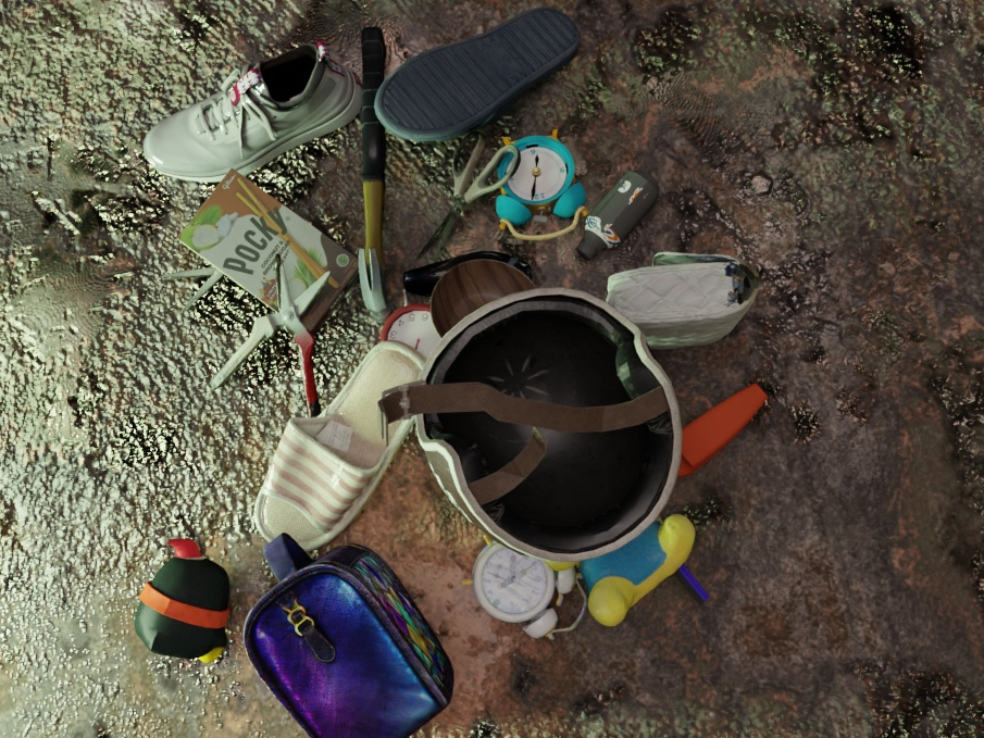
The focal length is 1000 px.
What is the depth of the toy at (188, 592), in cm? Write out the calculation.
Edges: (183, 538), (184, 658)
True size parallel to the image plane ≈ 12.6 cm
Size in pixels = √((184 - 183)² + (658 - 538)²) = 120 px
Distance from the camera = focal length × true size / size in pixels = 1000 × 12.6 / 120 = 105.0 cm
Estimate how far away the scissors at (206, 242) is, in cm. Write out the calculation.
Edges: (208, 198), (208, 291)
True size parallel to the image plane ≈ 10.7 cm
Size in pixels = 291 - 198 = 93 px
Distance from the camera = focal length × true size / size in pixels = 1000 × 10.7 / 93 = 115.1 cm
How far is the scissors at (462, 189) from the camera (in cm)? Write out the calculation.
Edges: (506, 137), (439, 249)
True size parallel to the image plane ≈ 14.5 cm
Size in pixels = √((506 - 439)² + (249 - 137)²) = 131 px
Distance from the camera = focal length × true size / size in pixels = 1000 × 14.5 / 131 = 110.7 cm
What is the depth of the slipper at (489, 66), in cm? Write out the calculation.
Edges: (379, 120), (578, 31)
True size parallel to the image plane ≈ 24.6 cm
Size in pixels = √((578 - 379)² + (120 - 31)²) = 218 px
Distance from the camera = focal length × true size / size in pixels = 1000 × 24.6 / 218 = 112.8 cm
